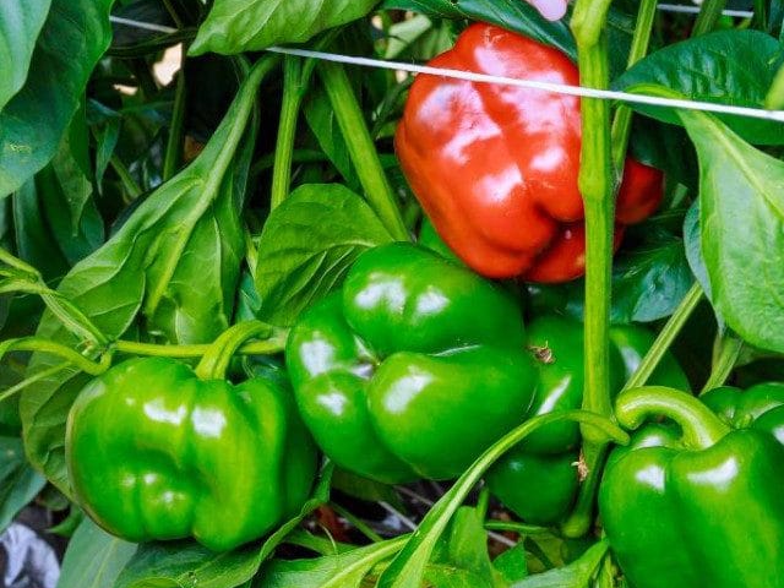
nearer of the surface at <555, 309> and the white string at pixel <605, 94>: the white string at pixel <605, 94>
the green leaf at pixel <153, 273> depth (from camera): 25.3 inches
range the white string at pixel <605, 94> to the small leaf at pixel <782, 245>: 3.0 inches
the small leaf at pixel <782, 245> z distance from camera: 19.7 inches
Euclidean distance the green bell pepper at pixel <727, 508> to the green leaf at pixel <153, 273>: 9.7 inches
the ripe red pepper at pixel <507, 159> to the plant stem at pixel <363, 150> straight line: 3.5 inches
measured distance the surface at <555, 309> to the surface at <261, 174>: 6.7 inches
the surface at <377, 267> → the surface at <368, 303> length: 0.6 inches
